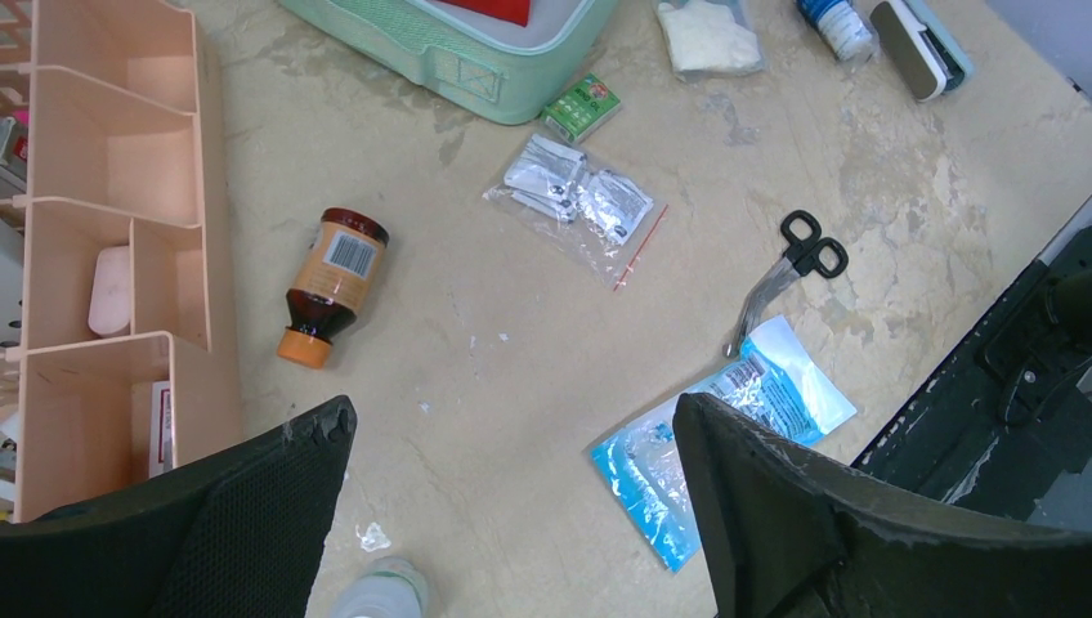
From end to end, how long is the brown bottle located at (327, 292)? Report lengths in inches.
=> approximately 3.9 inches
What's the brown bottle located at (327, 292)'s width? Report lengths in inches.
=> approximately 1.6 inches
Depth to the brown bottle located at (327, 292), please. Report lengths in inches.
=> approximately 13.1 inches
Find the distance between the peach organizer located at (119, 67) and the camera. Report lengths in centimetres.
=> approximately 37.7 centimetres
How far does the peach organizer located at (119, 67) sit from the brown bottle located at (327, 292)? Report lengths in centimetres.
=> approximately 23.2 centimetres
